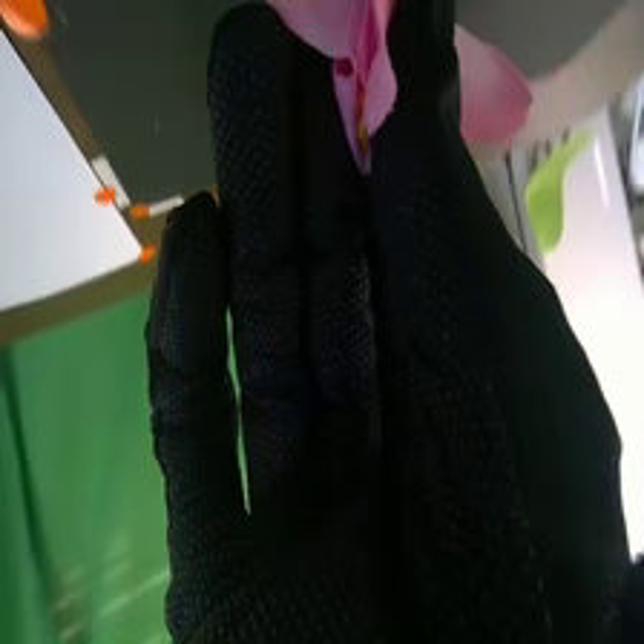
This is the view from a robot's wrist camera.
From where the picture was taken, pixel (113, 159) is about 18.7cm away.
From the lens, pixel (582, 64) is about 34.1cm away.
The camera sees pixel (179, 30) at a depth of 14.5cm.
Of pixel (96, 504) and pixel (116, 102), the shallower in depth is pixel (116, 102).
